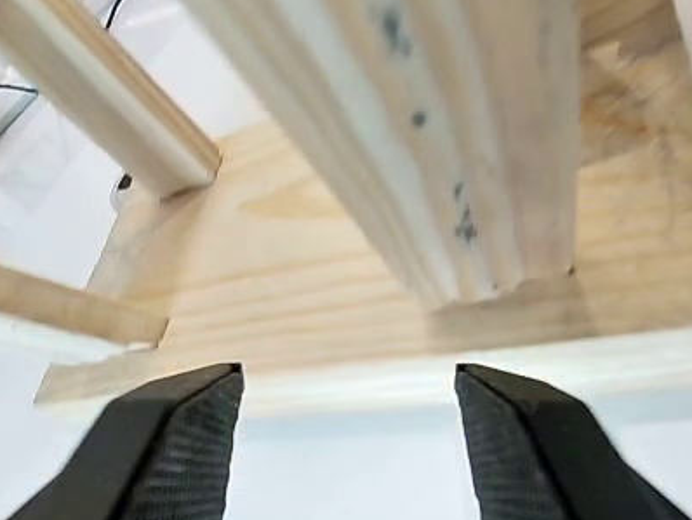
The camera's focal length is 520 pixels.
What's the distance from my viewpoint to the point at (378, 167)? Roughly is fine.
10 cm.
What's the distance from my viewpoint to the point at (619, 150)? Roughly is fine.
15 cm.
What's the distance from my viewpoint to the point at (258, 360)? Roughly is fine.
16 cm.
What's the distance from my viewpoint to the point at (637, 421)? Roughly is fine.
12 cm.
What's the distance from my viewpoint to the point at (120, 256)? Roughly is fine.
25 cm.
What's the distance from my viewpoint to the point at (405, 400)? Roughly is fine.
15 cm.
